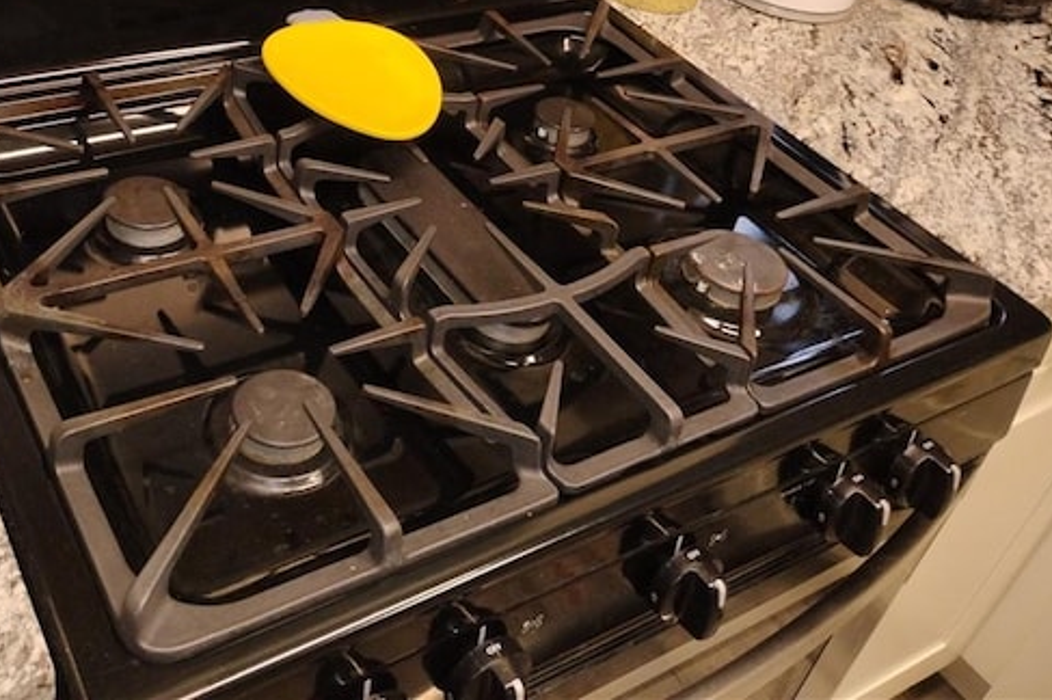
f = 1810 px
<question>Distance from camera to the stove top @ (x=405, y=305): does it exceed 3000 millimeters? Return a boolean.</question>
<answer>False</answer>
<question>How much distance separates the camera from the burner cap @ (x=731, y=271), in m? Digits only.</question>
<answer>1.412</answer>
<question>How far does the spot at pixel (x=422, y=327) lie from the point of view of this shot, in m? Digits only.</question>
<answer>1.291</answer>
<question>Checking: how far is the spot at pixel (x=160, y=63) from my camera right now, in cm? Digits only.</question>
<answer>156.2</answer>
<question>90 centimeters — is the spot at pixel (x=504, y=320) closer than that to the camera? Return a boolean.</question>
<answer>False</answer>
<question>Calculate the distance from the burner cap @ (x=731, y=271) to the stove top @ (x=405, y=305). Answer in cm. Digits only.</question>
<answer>27.3</answer>
